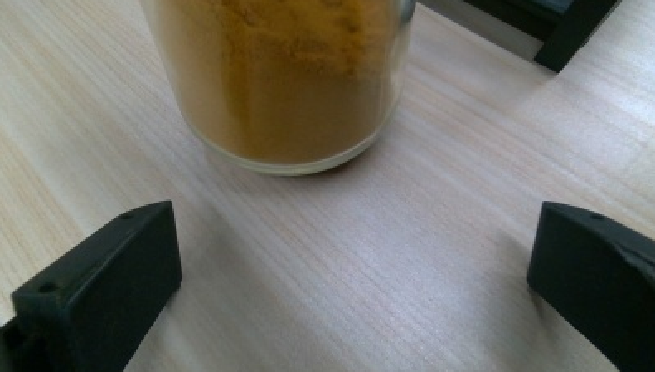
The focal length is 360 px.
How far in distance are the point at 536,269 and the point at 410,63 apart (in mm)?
119

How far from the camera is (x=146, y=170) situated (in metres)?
0.148

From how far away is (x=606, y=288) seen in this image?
0.073 meters

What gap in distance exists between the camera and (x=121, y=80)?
0.171 m

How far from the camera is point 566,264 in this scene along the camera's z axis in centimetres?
8.4

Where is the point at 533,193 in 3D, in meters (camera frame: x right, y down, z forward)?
(0.084, 0.003, 0.147)

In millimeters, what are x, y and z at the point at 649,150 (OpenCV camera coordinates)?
(140, -16, 159)

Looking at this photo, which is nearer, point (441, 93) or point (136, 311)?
point (136, 311)

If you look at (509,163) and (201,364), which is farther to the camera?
(509,163)

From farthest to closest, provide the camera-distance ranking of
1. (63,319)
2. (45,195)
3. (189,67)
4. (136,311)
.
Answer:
(45,195)
(189,67)
(136,311)
(63,319)

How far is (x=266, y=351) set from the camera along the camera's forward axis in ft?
0.385

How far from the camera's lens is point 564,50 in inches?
6.76

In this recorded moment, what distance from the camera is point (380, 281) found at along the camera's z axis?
129mm

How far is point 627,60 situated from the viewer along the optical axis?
18.4 cm

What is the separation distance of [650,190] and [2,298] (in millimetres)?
249

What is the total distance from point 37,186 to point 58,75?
2.41 inches

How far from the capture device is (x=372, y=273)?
13.0 centimetres

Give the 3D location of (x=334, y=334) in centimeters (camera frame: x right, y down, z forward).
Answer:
(0.2, 5.0, 12.0)

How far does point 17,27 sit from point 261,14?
0.598 feet

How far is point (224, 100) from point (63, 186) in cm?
8.7

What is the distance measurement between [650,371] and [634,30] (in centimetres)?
20.4

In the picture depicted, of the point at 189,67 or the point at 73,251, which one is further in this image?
the point at 189,67

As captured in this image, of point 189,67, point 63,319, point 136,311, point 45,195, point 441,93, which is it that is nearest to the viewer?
point 63,319
